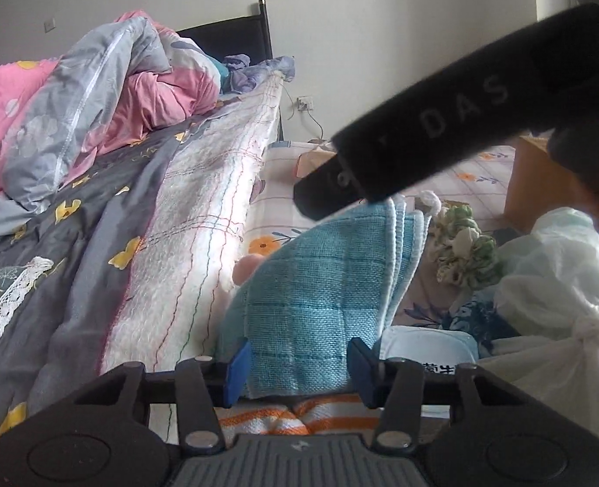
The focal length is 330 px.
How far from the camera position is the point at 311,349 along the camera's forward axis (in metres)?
0.176

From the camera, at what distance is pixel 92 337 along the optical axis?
194 mm

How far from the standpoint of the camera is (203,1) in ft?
4.813

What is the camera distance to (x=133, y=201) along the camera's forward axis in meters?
0.471

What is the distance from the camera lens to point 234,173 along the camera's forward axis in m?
0.445

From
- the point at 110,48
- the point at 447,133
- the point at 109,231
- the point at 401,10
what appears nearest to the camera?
the point at 447,133

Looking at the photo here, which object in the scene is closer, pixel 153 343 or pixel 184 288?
pixel 153 343

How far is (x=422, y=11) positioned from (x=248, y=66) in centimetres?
111.1

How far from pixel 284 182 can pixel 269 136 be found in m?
0.270

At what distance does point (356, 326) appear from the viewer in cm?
17.5

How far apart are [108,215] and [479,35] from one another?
224.5 cm

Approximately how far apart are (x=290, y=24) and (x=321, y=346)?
1.950 metres

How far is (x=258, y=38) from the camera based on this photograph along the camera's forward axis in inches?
62.23

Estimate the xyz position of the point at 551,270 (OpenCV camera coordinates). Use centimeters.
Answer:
(17.0, 1.4, 17.2)

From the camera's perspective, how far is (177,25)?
1.537 metres

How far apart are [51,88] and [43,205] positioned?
0.959 feet

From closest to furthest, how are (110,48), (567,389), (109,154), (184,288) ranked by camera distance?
(567,389) → (184,288) → (110,48) → (109,154)

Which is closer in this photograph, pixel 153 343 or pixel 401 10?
pixel 153 343

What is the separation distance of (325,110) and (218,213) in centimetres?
177.1

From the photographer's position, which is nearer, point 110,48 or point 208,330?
point 208,330

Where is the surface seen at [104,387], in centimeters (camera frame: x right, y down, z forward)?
(-5.6, 4.0, 7.4)

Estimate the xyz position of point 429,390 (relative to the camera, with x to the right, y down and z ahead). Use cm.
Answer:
(3.8, 4.2, 8.3)

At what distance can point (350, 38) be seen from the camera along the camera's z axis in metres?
1.644
